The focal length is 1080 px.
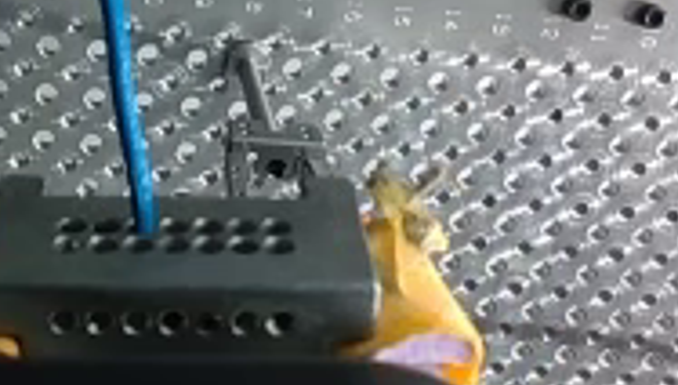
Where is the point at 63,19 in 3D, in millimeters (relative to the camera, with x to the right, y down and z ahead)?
(-109, -69, 421)

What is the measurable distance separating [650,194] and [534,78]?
0.254 feet

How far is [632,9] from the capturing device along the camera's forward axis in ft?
1.502

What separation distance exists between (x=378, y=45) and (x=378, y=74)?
12 millimetres

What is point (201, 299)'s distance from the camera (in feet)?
0.367

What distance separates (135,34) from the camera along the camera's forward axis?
42.8cm

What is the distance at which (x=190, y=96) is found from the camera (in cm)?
44.2

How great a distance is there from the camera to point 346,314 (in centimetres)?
11.5

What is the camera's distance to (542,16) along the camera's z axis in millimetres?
453

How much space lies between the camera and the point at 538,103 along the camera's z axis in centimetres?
46.7

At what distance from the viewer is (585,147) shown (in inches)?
18.83

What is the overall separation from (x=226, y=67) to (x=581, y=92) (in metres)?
0.148

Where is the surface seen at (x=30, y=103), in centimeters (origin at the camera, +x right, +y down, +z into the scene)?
(-12.5, -3.6, 43.1)

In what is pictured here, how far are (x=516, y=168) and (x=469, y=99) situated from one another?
0.127 feet

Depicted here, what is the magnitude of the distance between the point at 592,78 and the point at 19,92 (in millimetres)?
235

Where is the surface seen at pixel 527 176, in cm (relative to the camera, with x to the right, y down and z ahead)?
(7.9, -0.7, 47.9)

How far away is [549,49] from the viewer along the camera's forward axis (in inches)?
18.05

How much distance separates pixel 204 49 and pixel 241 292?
1.093 feet
